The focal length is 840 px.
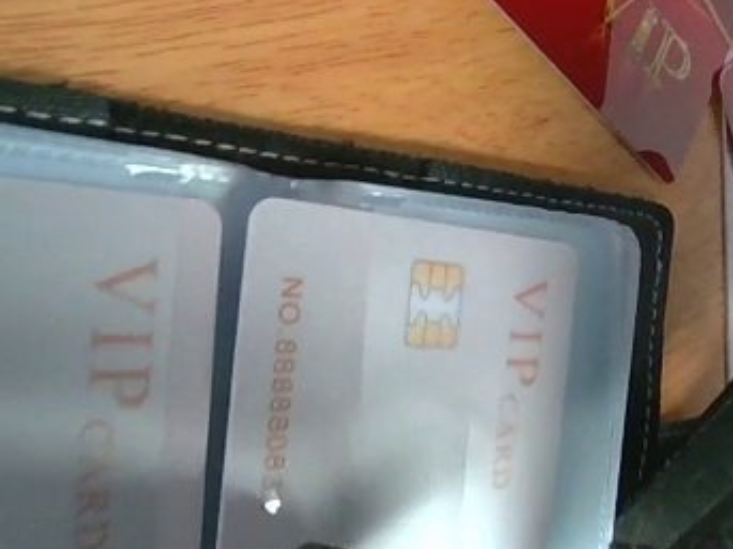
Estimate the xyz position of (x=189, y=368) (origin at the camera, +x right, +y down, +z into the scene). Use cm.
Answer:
(-1.9, 1.1, 9.6)

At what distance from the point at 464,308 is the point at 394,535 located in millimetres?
32

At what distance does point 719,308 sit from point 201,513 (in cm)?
11.6

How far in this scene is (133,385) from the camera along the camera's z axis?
9.2cm

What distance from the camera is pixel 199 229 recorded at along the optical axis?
0.317ft

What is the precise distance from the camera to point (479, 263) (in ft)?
0.388

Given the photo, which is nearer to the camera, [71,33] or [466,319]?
[71,33]

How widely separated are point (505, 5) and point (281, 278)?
0.193 ft

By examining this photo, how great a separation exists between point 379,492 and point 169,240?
4.3 centimetres

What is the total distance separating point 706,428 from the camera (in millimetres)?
136

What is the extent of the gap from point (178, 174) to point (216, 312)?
16 millimetres

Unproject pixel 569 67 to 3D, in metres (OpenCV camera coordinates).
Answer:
(0.034, -0.035, 0.137)

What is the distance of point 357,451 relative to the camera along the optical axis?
109mm

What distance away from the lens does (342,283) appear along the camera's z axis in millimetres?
106

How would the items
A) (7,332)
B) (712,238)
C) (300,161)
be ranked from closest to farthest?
(7,332) < (300,161) < (712,238)

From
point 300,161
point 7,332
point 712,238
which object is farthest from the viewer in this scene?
point 712,238

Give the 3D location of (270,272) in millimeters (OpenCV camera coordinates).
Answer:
(-11, 0, 101)

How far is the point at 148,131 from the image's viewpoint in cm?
9.6

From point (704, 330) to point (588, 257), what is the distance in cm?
4.8

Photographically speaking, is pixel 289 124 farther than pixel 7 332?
Yes

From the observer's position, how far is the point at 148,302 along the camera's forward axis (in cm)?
9.3

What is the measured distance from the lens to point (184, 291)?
0.313 feet
